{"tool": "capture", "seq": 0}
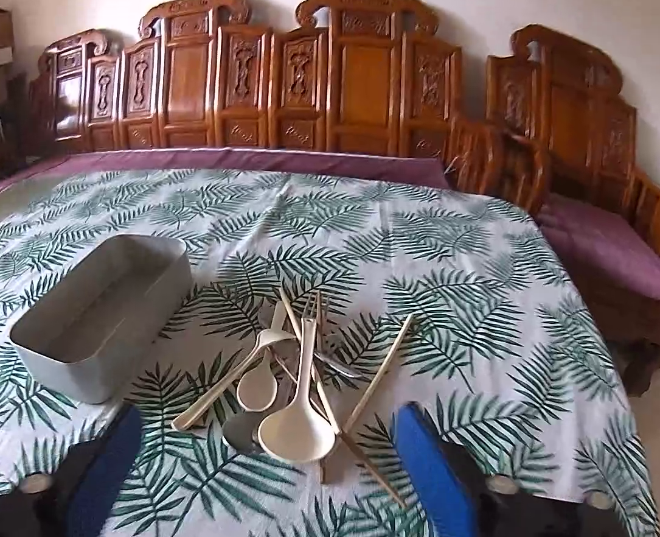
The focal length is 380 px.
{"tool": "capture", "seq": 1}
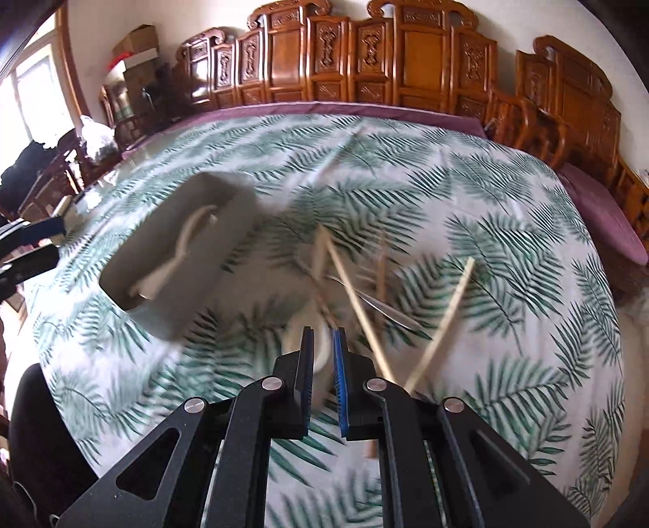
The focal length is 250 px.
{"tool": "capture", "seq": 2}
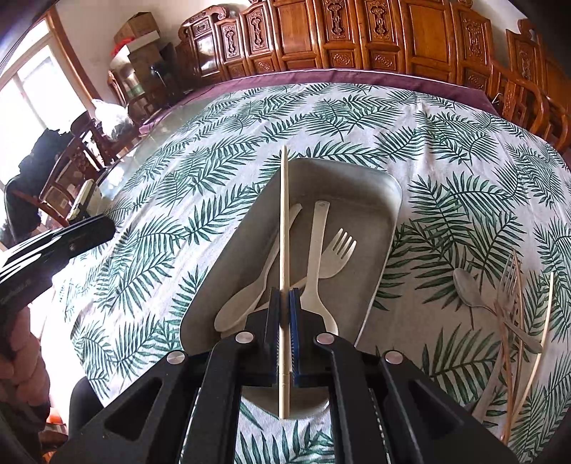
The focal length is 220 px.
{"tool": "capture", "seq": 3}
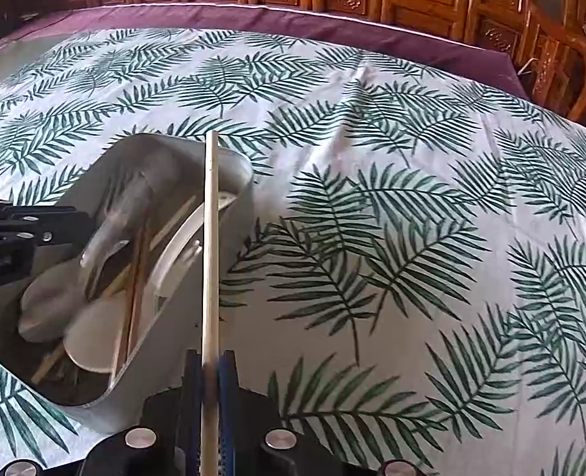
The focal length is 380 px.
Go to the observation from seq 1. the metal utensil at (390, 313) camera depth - 0.210 m
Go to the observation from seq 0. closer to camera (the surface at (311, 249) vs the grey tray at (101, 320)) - the grey tray at (101, 320)
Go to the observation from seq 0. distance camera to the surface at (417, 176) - 1.150 m
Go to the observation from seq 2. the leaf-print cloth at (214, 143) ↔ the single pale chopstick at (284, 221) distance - 0.341 m
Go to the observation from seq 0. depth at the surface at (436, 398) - 0.312 m
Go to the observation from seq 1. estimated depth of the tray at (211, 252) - 0.234 m
